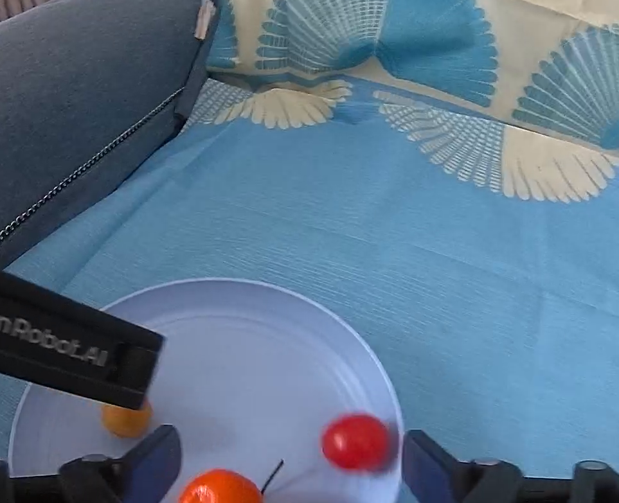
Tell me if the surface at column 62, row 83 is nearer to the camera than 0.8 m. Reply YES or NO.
YES
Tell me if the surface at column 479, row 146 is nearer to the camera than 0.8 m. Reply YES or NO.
YES
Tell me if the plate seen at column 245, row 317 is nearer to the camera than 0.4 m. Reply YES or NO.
YES
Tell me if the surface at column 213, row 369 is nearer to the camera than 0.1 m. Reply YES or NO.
NO
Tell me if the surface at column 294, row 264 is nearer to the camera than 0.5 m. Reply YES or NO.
YES
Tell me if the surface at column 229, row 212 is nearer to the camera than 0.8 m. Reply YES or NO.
YES
